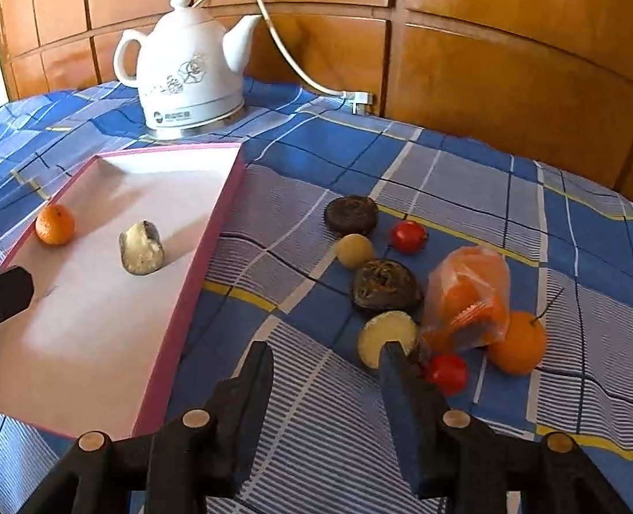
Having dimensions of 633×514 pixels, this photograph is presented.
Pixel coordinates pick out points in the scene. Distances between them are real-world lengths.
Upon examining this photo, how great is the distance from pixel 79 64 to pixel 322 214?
3.073 ft

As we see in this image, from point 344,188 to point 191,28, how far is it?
0.958 feet

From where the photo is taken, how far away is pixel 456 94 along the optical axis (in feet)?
1.435

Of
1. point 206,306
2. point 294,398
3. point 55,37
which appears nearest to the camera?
point 294,398

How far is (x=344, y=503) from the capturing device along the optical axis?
0.140 m

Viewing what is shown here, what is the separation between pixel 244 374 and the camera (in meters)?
0.096

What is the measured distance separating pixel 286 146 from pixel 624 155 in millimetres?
476

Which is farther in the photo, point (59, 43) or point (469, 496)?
point (59, 43)

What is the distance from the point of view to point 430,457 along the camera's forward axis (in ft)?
0.210

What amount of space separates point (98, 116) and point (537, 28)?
26.15 inches

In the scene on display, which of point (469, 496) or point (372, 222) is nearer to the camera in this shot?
point (469, 496)

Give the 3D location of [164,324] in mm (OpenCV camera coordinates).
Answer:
(-100, 44, 218)

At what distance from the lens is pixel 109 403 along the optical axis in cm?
17.4

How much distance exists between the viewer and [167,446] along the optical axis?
6.5 centimetres

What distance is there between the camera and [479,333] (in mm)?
190

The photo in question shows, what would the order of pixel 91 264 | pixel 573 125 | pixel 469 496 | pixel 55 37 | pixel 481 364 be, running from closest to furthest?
pixel 469 496, pixel 481 364, pixel 91 264, pixel 573 125, pixel 55 37

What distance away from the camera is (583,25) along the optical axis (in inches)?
11.13

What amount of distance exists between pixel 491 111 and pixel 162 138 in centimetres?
46.0

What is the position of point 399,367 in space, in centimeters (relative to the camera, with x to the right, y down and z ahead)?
(2.3, 3.1, 9.5)

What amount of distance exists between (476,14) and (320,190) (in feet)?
1.066

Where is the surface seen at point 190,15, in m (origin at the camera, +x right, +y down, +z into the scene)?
(-0.166, -0.312, 0.365)

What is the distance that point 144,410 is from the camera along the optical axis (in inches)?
5.74

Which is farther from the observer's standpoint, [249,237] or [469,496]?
[249,237]
